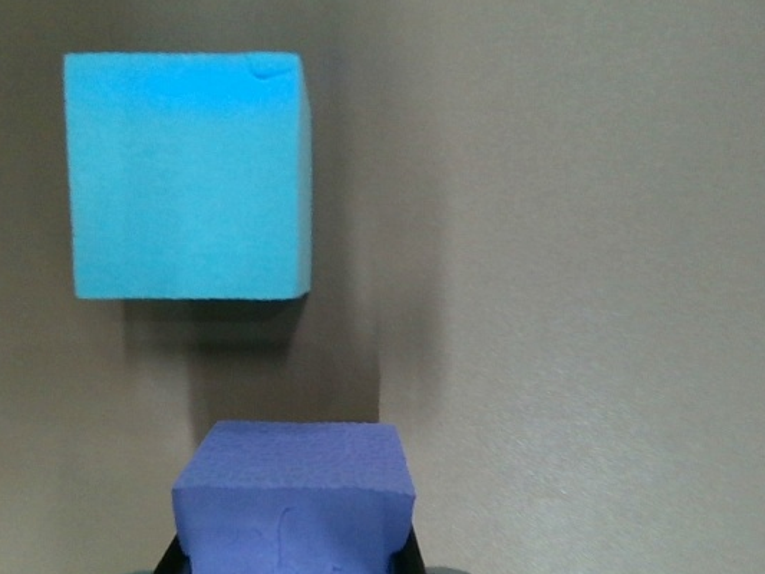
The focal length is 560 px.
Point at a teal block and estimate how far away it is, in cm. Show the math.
Location: (190, 177)
Endpoints: (186, 54), (188, 299)
Size in the image = √((188 - 186)² + (299 - 54)²) = 245 px
Actual size ≈ 6.0 cm
Depth = focal length × actual size / size in the image = 560 × 6.0 / 245 = 13.7 cm
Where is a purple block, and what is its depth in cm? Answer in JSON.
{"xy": [292, 534], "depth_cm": 13.5}
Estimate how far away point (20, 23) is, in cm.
20.2
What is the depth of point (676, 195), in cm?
18.2
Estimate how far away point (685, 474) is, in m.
0.193
